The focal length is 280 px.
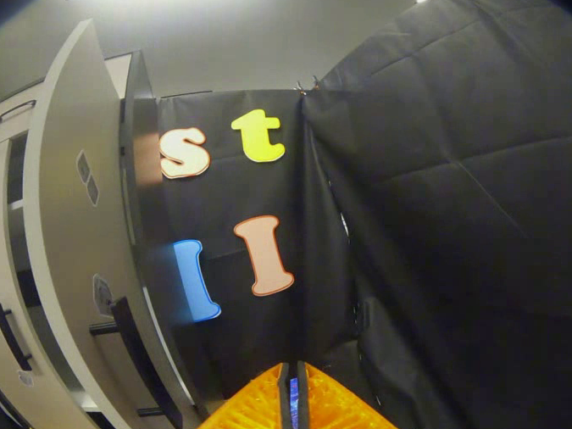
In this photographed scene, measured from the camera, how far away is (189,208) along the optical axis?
0.893m

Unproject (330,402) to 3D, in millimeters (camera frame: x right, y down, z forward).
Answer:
(18, 86, 85)

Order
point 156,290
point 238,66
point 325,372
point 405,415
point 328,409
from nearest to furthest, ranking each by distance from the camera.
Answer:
point 328,409
point 156,290
point 405,415
point 325,372
point 238,66

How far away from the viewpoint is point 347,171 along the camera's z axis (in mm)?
931

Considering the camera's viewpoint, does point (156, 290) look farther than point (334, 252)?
No

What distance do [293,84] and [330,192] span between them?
675mm

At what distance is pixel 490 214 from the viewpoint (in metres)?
0.457

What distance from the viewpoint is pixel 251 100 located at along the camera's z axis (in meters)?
1.098

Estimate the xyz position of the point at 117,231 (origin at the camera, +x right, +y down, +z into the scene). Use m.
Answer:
(-0.202, 0.015, 0.282)

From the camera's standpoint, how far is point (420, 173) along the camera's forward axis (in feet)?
2.068

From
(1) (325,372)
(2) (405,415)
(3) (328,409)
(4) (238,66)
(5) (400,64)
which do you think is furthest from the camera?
(4) (238,66)

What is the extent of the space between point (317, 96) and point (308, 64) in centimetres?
35.7

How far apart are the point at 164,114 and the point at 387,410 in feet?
5.404

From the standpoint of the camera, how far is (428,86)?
548mm

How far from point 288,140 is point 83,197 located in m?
0.985

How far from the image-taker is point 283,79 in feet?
3.911

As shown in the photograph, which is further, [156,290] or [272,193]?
[272,193]

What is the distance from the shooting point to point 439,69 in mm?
499

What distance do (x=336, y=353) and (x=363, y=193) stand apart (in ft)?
2.376

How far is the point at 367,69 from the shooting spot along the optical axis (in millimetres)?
744

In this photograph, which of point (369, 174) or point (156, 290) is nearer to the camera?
point (156, 290)

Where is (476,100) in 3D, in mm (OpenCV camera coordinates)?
(402, -301, 434)

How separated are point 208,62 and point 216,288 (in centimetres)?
115.3
